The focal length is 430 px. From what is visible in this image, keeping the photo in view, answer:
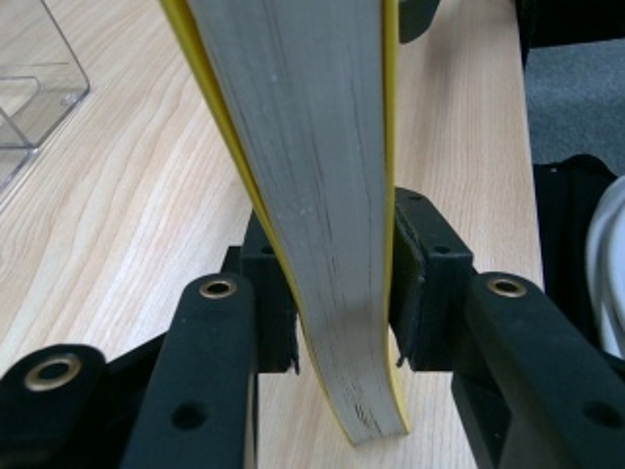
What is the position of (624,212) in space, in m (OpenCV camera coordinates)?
(0.188, -0.014, 0.254)

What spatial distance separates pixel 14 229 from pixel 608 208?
372 millimetres

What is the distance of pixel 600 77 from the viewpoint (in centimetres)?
123.0

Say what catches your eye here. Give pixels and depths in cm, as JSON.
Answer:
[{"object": "book", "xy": [317, 147], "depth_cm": 6.0}]

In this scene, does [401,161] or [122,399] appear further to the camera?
[401,161]

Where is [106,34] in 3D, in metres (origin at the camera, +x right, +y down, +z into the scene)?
(-0.190, -0.185, 0.388)

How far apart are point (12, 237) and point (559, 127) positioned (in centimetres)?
124.2

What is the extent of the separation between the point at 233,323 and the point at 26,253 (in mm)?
220

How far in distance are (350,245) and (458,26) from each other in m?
0.310

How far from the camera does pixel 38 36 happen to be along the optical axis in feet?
0.931

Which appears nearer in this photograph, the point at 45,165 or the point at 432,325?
the point at 432,325

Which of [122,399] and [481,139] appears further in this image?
[481,139]

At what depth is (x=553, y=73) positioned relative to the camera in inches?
49.79

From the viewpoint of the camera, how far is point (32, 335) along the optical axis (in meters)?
0.199

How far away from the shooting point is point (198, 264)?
0.696 feet

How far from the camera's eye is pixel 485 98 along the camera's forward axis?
0.263 meters

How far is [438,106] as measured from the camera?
0.866 ft

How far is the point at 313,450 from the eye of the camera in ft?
0.509
